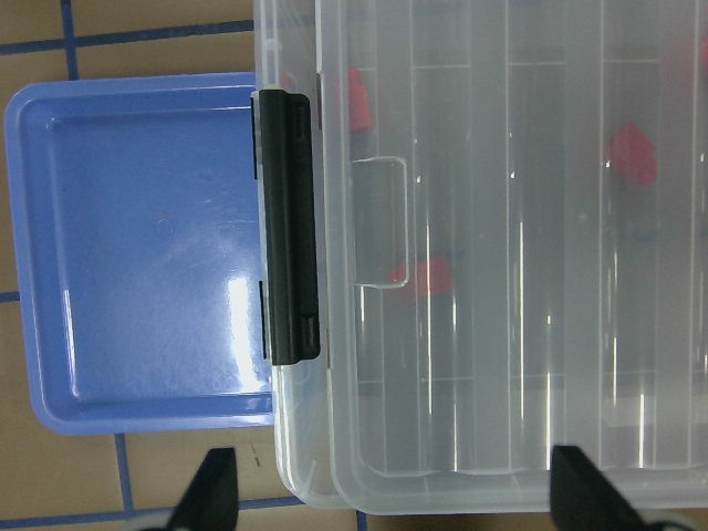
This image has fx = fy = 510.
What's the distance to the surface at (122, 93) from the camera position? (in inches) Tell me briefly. From the viewpoint of this photo, the surface at (122, 93) is 18.6 in away.
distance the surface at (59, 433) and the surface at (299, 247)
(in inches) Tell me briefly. The surface at (59, 433) and the surface at (299, 247) are 13.6 in apart.
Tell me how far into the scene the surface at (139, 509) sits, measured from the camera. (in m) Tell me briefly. Looking through the camera, the surface at (139, 509) is about 0.524 m away.
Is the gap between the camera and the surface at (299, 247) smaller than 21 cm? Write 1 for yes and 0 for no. 0
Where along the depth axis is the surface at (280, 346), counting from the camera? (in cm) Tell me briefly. From the lens, the surface at (280, 346) is about 33.4 cm away.
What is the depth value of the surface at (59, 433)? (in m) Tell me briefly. Seen from the camera, the surface at (59, 433) lies at a depth of 0.496 m.
